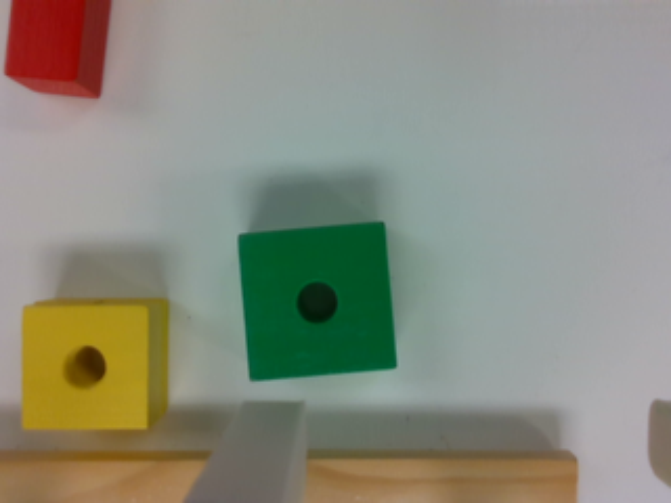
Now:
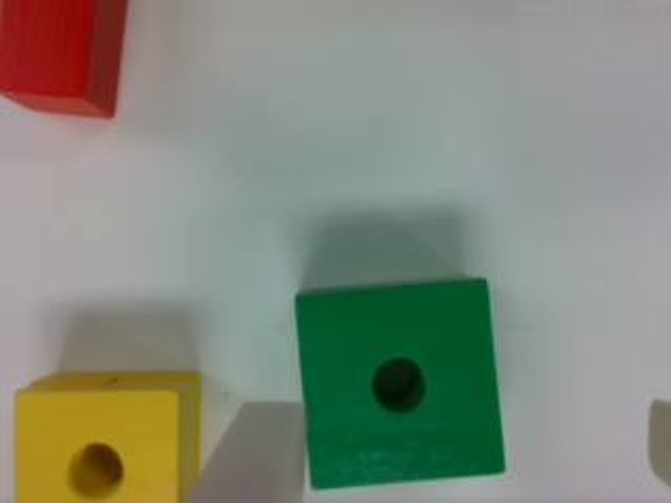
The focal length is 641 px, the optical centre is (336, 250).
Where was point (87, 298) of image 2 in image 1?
[78, 241]
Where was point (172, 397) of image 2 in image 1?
[144, 311]
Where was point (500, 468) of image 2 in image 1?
[392, 364]
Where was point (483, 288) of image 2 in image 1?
[381, 229]
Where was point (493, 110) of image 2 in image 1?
[400, 93]
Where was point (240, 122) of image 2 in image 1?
[199, 102]
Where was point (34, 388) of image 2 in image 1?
[37, 305]
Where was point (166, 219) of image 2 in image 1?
[141, 178]
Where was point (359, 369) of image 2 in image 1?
[286, 290]
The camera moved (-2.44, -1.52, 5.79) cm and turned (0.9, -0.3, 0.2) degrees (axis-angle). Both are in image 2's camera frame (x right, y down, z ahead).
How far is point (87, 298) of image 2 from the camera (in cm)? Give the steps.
Same point in image 1: (78, 241)
Lens distortion: small
Corrected for the turn = (78, 241) rotated by (-0.9, 0.3, -0.2) degrees = (82, 252)
Shift in y = 252 - 298 = -46 px
Pixels from centre = 252 - 250 = 2 px
Depth = (focal length * move down - pixels from centre * move ahead) / shift = (641 * (-1.52) - 2 * 5.79) / (-46) = (-974.32 - 11.58) / (-46) = -985.9 / (-46) = 21.4 cm
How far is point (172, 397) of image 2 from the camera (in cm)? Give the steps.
Same point in image 1: (144, 311)
Lens distortion: small
Corrected for the turn = (144, 311) rotated by (-0.9, 0.3, -0.2) degrees = (148, 322)
Shift in y = 322 - 397 = -75 px
Pixels from centre = 322 - 250 = 72 px
Depth = (focal length * move down - pixels from centre * move ahead) / shift = (641 * (-1.52) - 72 * 5.79) / (-75) = (-974.32 - 416.88) / (-75) = -1391.2 / (-75) = 18.5 cm
